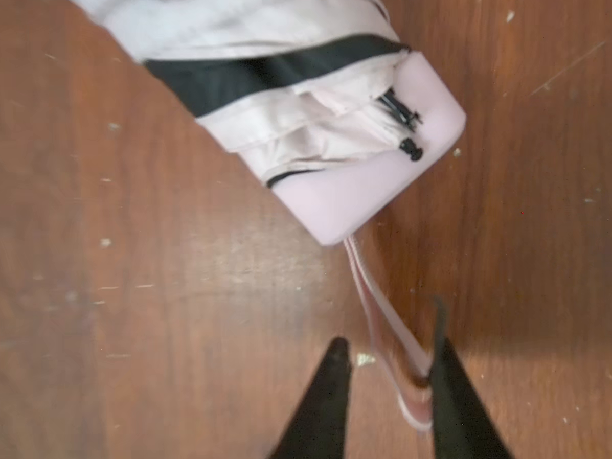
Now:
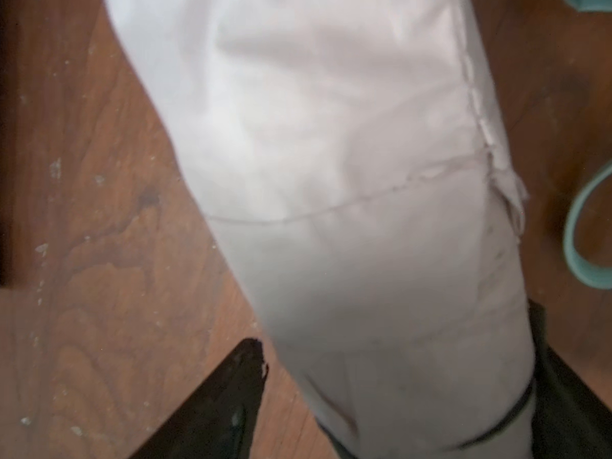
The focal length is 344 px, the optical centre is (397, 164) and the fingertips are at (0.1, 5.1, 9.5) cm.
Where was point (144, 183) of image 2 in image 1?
out of view
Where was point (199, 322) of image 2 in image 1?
[62, 151]
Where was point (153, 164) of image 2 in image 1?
out of view
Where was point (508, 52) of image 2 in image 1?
out of view
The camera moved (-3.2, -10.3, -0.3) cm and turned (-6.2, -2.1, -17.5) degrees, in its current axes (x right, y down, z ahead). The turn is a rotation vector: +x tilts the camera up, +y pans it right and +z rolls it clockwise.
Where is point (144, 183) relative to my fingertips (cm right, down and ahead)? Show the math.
Match in image 1: out of view, so can't triangulate
Depth by eye ≈ 11.2 cm
Right of the camera = (x - centre x) × depth / focal length = (144 - 397) × 11.2 / 344 = -8.2 cm
Down from the camera = (y - centre y) × depth / focal length = (183 - 164) × 11.2 / 344 = 0.6 cm
From the fingertips = (right, down, depth) - fingertips = (-8.2, 0.6, 11.2) - (0.1, 5.1, 9.5) = (-8.3, -4.5, 1.7) cm
Would closing now pinch that exact spot? no
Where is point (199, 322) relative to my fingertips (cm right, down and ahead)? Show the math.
Match in image 1: (62, 151)
Lens distortion: small
Without the rotation = (62, 151) rotated by (6.2, 2.1, 17.5) degrees = (102, 17)
Shift in y = 17 - 322 = -305 px
Pixels from centre = 17 - 164 = -147 px
Depth = (focal length × move down - pixels from centre × move ahead) / shift = (344 × (-10.3) - (-147) × (-0.3)) / (-305) = (-3543.2 - 44.1) / (-305) = -3587.3 / (-305) = 11.8 cm
Right of the camera ≈ -6.8 cm
Down from the camera ≈ 5.0 cm
From the fingertips = (right, down, depth) - fingertips = (-6.8, 5.0, 11.8) - (0.1, 5.1, 9.5) = (-6.9, -0.1, 2.3) cm
Would closing now pinch that exact spot? no
